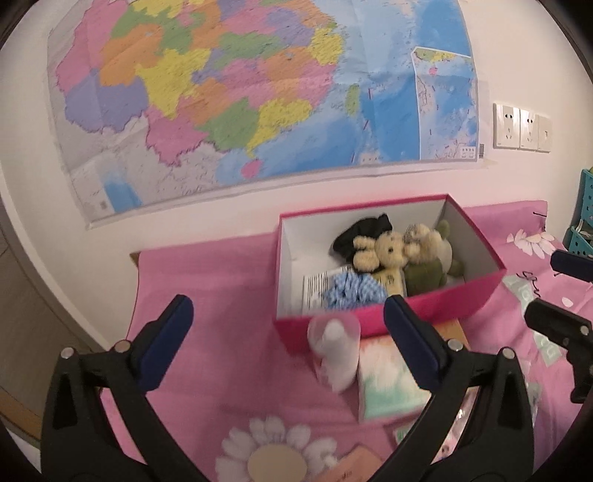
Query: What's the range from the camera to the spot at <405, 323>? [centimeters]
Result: 8.2 centimetres
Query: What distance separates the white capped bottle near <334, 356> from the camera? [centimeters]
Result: 17.0 centimetres
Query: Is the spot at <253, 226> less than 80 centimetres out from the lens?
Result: yep
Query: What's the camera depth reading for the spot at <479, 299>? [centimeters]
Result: 20.3 centimetres
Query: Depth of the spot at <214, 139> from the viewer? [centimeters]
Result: 31.9 centimetres
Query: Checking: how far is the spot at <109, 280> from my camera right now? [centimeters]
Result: 56.6 centimetres
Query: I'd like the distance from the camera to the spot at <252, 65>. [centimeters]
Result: 25.1 centimetres
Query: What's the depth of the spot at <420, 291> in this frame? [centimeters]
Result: 25.5 centimetres
